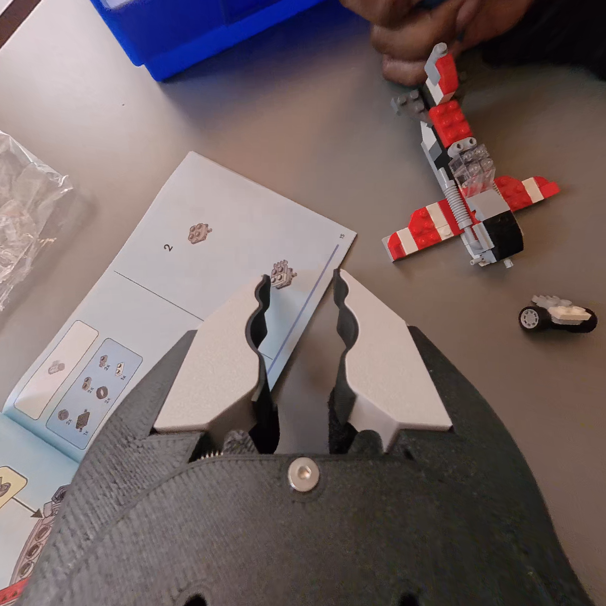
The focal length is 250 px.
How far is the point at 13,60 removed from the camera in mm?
187

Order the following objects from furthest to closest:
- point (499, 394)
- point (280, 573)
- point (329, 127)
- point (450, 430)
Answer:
1. point (329, 127)
2. point (499, 394)
3. point (450, 430)
4. point (280, 573)

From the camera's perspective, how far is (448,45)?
14.7 cm

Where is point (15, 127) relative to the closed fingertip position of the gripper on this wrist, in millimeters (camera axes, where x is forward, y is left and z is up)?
(25, 200, 106)

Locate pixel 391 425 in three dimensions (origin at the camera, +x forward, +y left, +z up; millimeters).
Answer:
(63, -22, -30)

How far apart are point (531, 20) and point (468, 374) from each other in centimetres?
21.8

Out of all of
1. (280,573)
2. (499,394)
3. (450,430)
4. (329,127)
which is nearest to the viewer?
(280,573)

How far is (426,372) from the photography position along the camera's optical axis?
7.6 cm

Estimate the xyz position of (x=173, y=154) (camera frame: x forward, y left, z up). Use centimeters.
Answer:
(17.3, 8.9, 10.1)

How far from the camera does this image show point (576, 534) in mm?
134

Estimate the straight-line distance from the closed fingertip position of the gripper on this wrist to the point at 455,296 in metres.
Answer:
0.095

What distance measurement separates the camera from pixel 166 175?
171 millimetres

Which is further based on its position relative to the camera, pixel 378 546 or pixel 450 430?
pixel 450 430

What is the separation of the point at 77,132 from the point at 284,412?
0.770ft

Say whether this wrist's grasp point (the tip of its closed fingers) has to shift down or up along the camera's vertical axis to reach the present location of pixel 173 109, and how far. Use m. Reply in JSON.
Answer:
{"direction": "up", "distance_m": 0.121}

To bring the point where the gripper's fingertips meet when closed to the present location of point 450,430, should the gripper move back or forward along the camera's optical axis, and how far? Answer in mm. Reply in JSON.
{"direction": "back", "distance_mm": 90}

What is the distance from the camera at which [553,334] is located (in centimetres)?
15.2

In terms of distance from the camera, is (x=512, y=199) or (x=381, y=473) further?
(x=512, y=199)

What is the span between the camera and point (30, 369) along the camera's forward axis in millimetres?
146

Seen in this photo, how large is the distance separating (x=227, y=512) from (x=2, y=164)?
0.256m

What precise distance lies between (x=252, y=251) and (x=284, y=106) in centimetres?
10.9

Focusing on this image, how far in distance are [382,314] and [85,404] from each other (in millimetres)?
167

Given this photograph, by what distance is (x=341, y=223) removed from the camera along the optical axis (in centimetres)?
16.5

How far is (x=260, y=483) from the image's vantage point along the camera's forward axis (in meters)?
0.049

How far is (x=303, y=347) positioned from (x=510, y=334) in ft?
0.406

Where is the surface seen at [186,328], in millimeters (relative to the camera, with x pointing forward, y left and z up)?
(152, 70, -15)
